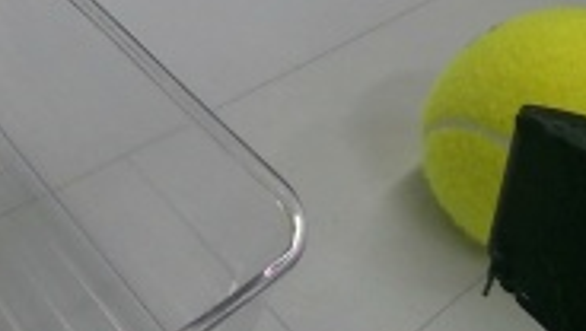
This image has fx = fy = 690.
What is the distance between the camera and the point at (351, 39) in cm? Just the number. Answer: 25.9
Which of the two, the point at (272, 33) or the point at (97, 205), is further from the camera? Answer: point at (272, 33)
Checking: how far is the point at (170, 30) from the point at (97, 205) in cm? Just the number. Answer: 8.1
I need the depth offset of the point at (170, 30) relative to the point at (447, 176), please. In cm, please. Just the number. Answer: 4.6
What margin of depth does the point at (173, 100) have over the point at (36, 224) in cm? Just the number. Answer: 4.3
If you measured straight from the point at (173, 100) to the point at (272, 33) with a ruler, what would you get in cm? Just the number. Answer: 5.3
